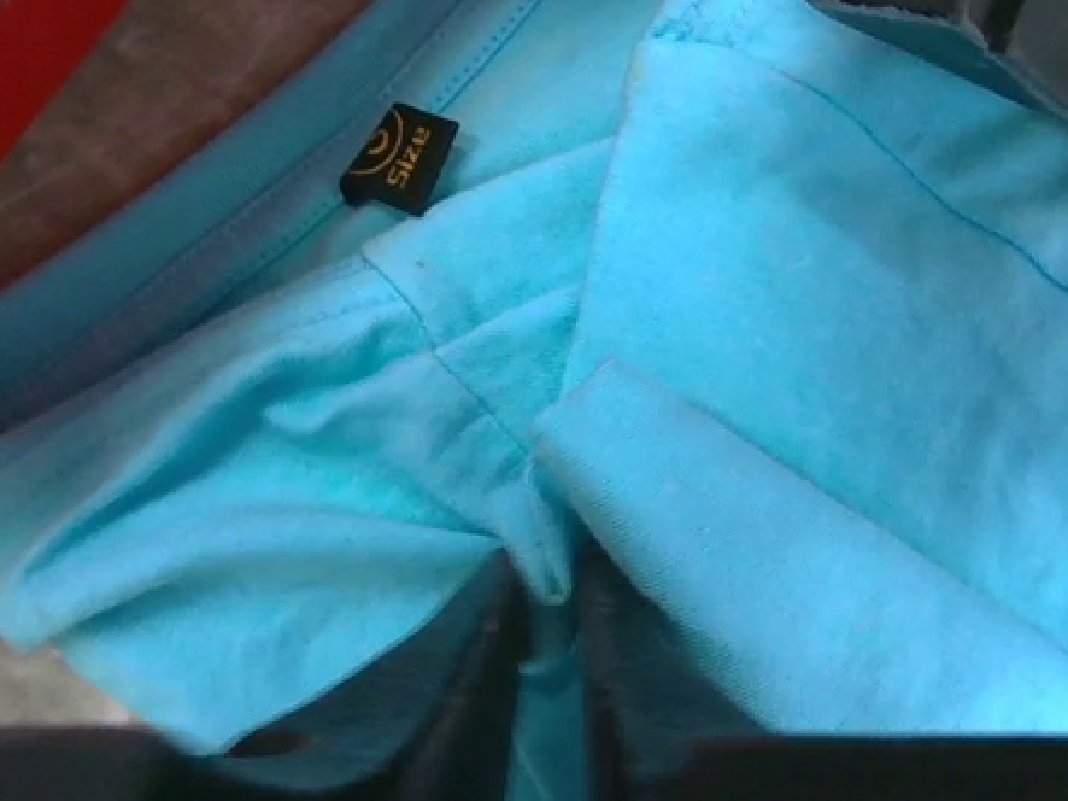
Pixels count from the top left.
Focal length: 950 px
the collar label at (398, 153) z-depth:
15.1cm
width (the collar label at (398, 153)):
1.3cm
